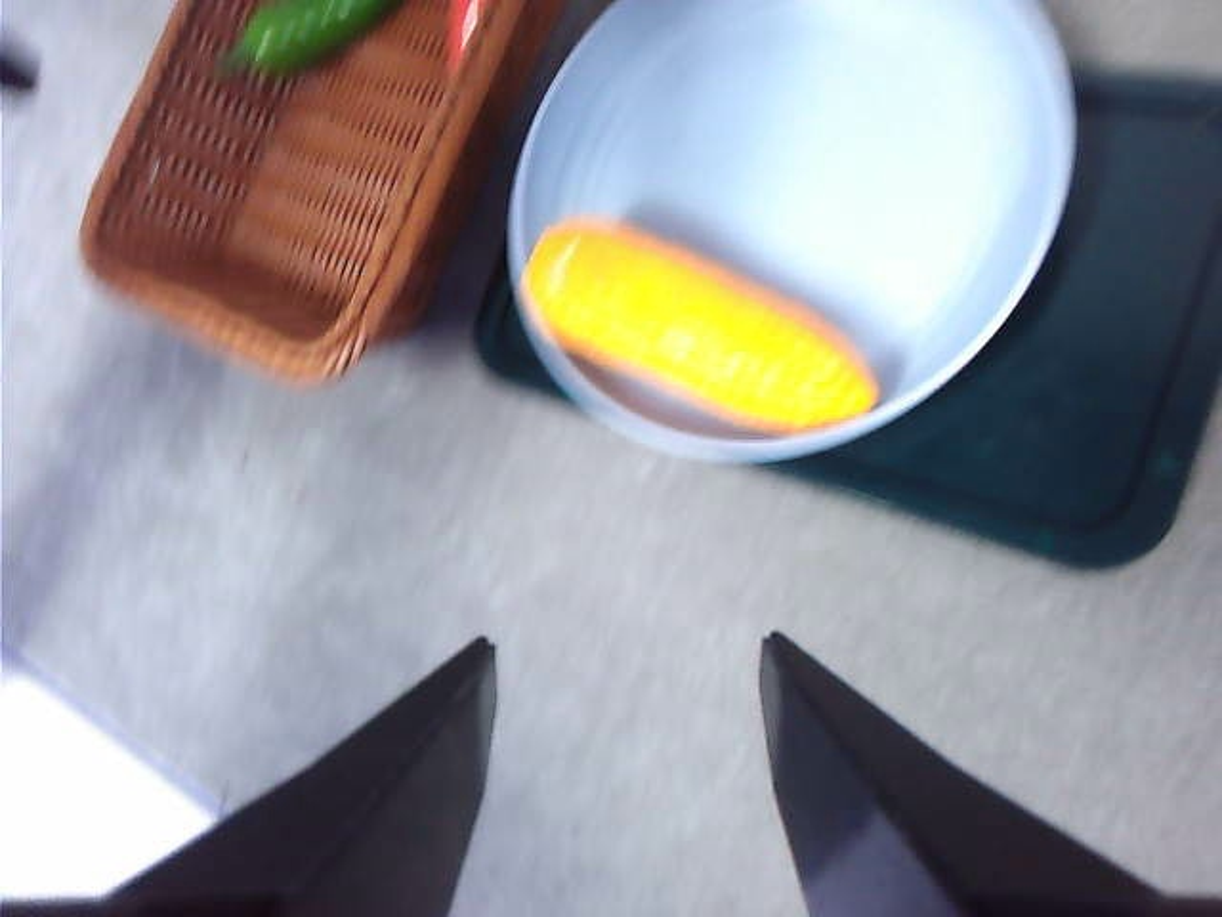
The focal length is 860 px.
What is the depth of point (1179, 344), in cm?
26.5
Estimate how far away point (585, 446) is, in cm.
34.8
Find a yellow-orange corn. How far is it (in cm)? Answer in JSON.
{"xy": [634, 304], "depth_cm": 29.8}
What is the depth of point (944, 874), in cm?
6.7
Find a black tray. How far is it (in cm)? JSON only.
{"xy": [1054, 449], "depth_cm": 27.4}
